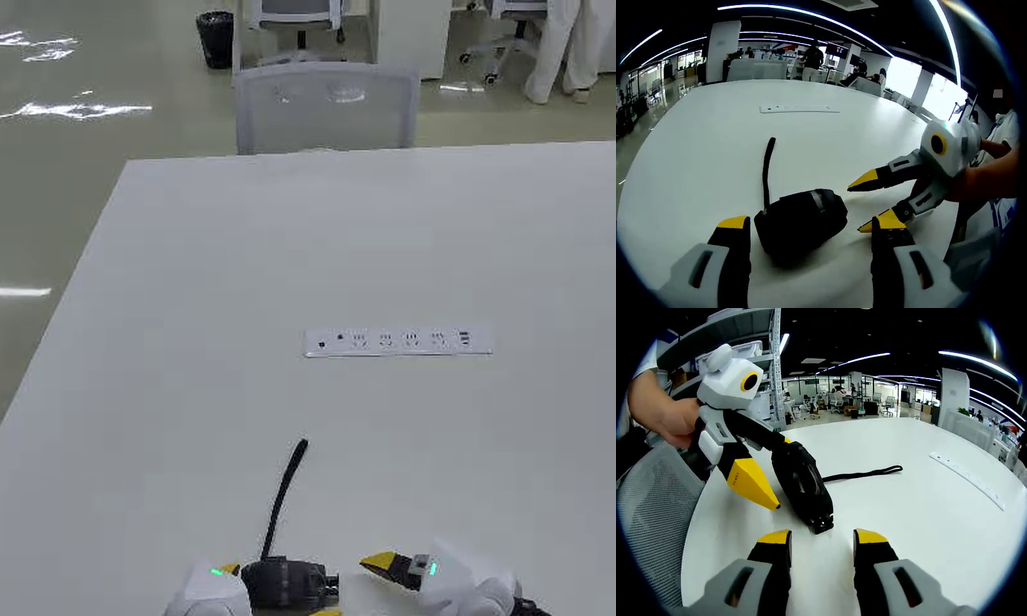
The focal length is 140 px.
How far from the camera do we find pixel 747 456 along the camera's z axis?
0.339 ft

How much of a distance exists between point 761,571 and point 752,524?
0.129 meters

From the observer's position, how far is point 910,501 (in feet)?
0.575

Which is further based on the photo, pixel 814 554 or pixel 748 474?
pixel 814 554

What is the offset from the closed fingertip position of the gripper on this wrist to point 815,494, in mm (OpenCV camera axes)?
(-13, -34, 12)

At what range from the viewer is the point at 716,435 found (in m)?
0.088

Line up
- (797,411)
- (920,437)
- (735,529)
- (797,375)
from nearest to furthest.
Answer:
(735,529)
(920,437)
(797,411)
(797,375)

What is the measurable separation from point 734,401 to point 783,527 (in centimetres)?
17.1

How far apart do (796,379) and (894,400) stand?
14.448 ft

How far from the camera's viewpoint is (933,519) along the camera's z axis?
136 millimetres

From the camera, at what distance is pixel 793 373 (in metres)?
4.876

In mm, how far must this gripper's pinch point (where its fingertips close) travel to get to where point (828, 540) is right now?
25

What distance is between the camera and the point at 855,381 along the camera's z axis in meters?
5.072

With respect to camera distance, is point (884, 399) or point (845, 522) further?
point (884, 399)

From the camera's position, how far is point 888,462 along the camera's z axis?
27.9 centimetres

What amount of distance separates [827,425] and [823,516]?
0.493 meters

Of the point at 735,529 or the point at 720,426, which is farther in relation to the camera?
the point at 735,529

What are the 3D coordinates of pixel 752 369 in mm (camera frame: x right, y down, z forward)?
(-85, -115, 113)

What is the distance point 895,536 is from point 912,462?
0.218 metres

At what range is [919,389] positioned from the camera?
14.626 feet

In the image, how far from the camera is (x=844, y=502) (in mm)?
190

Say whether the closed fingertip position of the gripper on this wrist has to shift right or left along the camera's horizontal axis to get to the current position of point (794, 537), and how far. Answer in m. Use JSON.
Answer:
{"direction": "left", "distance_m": 0.039}

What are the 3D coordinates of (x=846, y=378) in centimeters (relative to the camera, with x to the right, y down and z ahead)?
(103.9, -404.3, 514.4)

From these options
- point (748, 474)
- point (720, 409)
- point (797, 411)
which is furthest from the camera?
point (797, 411)

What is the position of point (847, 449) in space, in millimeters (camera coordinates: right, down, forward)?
(62, -48, 351)

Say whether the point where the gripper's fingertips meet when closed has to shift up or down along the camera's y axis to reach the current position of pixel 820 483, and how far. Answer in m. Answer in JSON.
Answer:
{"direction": "up", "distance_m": 0.045}

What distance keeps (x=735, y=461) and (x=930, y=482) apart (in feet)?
0.999
